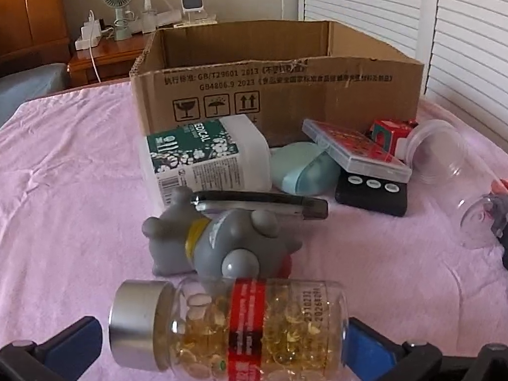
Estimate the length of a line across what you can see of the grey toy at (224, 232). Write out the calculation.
Actual size ≈ 7.1 cm
Edge pixels: (142, 230), (285, 235)
Apparent size = √((285 - 142)² + (235 - 230)²) = 143 px
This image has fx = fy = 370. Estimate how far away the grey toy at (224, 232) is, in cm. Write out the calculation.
Distance = focal length · actual size / apparent size = 370 · 7.1 / 143 = 18.4 cm
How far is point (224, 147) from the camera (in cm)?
22.6
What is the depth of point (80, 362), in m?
0.114
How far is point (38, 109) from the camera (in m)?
0.437
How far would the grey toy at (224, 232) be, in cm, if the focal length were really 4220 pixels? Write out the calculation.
Distance = focal length · actual size / apparent size = 4220 · 7.1 / 143 = 209.5 cm
